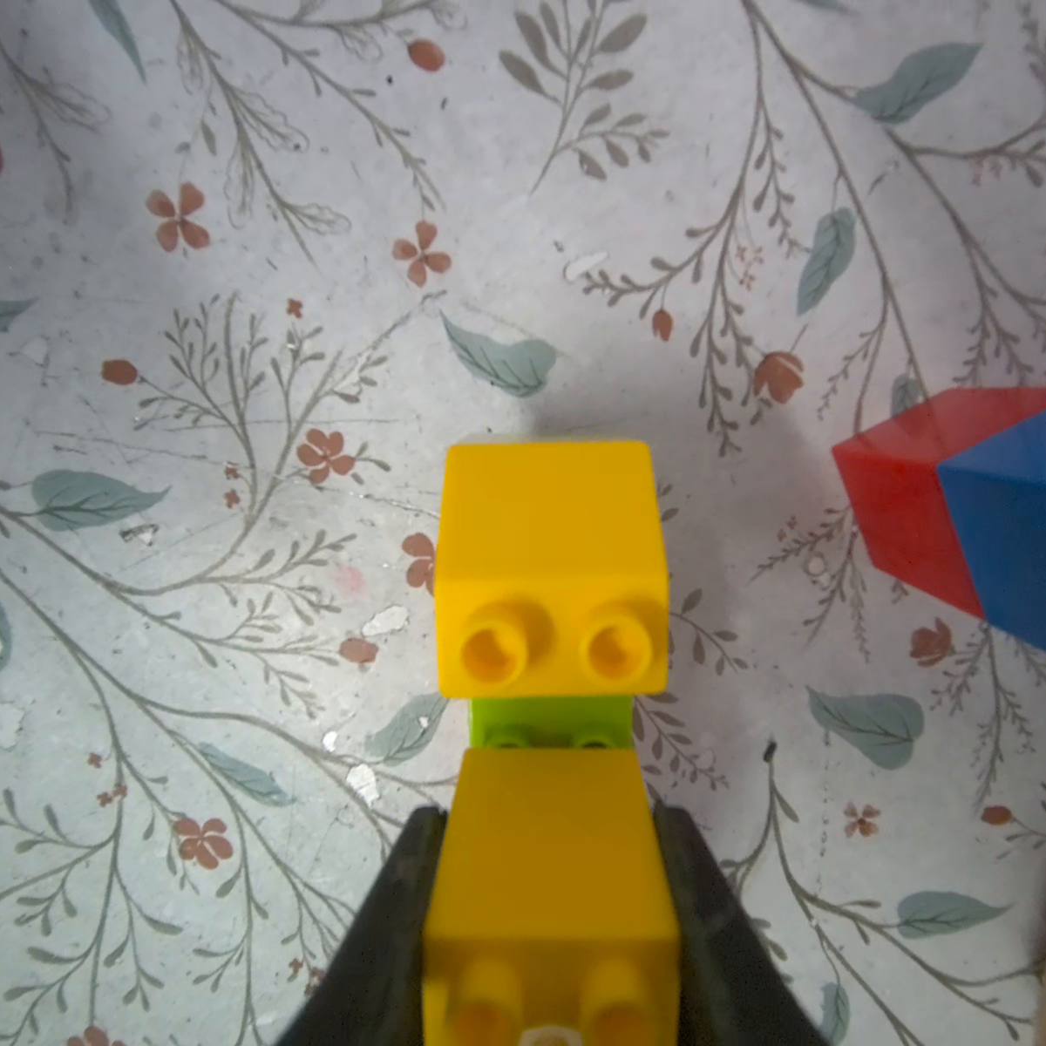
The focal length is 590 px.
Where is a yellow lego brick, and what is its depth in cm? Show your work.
Location: (553, 924)
Edge pixels: (431, 896), (670, 896)
Apparent size = 670 − 431 = 239 px
Real size ≈ 3.1 cm
Distance from the camera = focal length × real size ÷ apparent size = 590 × 3.1 ÷ 239 = 7.7 cm
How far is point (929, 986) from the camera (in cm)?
17.0
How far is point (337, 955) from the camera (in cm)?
6.7
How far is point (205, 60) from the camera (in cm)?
12.8
